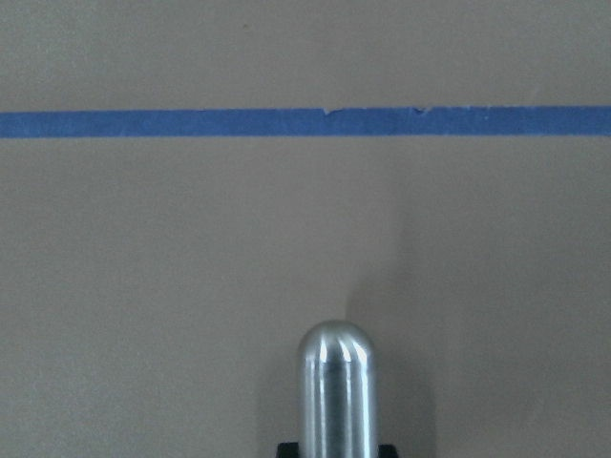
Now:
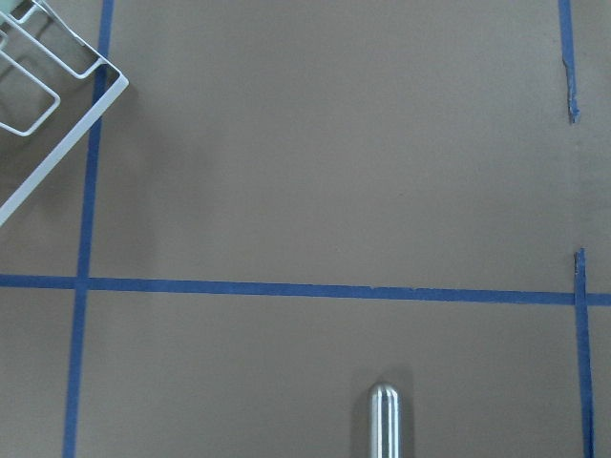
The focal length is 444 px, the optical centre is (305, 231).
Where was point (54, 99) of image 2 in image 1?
out of view
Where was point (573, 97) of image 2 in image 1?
out of view
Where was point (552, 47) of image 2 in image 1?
out of view
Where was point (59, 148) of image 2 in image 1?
out of view
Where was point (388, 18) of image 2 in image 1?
out of view
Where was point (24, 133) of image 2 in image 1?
out of view
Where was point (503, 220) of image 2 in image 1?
out of view
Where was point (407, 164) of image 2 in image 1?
out of view
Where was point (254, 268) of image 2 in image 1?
[78, 80]
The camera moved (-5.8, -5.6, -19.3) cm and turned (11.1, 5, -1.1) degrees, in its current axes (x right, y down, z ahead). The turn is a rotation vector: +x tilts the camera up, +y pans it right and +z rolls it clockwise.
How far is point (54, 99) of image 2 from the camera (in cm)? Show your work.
In image 1: out of view, so can't triangulate
Depth by eye ≈ 37.8 cm
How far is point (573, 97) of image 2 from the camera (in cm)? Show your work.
In image 1: out of view, so can't triangulate
Depth by eye ≈ 37.4 cm
